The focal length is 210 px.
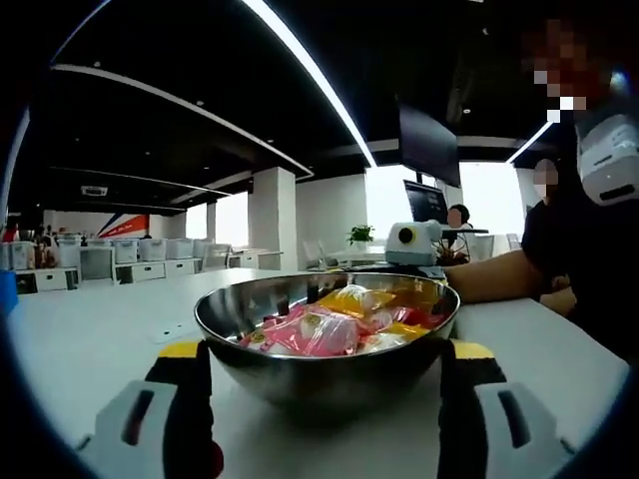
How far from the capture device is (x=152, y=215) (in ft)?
16.739

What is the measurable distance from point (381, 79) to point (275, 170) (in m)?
3.015

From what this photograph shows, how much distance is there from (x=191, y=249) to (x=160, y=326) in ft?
7.546

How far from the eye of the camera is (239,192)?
207.51 inches

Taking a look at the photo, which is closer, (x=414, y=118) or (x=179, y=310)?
(x=179, y=310)

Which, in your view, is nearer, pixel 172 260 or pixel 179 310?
pixel 179 310

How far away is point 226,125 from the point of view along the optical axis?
252.8cm

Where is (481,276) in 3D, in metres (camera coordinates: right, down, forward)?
(0.281, 0.061, 0.303)

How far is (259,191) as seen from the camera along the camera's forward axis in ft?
14.767

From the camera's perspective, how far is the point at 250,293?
19.5cm

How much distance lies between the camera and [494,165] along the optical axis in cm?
342.5

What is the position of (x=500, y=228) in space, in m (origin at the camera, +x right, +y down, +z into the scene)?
(3.797, -0.332, 3.423)

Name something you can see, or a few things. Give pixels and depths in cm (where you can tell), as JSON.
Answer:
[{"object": "table", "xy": [80, 339]}, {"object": "marshmallows", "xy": [334, 319], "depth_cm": 12.5}, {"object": "bowl", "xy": [329, 349], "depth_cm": 10.9}]

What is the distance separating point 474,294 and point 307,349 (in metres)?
0.347

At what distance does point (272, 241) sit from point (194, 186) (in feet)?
9.433

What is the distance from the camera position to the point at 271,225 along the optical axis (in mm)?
4347

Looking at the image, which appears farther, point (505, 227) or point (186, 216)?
point (186, 216)

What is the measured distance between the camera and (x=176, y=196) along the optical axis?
5.014m
